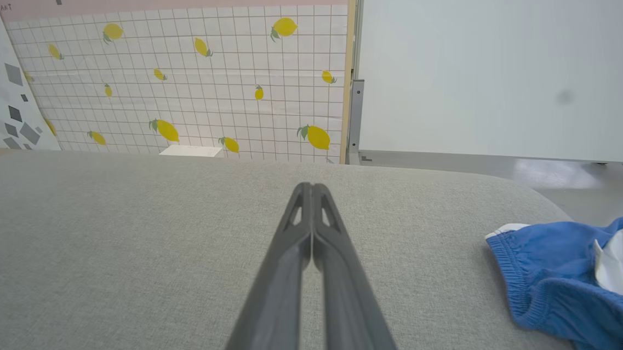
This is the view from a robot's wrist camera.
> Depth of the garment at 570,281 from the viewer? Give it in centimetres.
about 19.8 cm
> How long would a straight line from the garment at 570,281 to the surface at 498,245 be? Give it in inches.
about 2.8 in
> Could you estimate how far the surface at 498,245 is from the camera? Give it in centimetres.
about 26.7 cm
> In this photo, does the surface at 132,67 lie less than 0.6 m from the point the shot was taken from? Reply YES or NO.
NO
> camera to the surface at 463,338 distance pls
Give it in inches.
about 8.5 in
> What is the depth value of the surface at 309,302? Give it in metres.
about 0.236 m
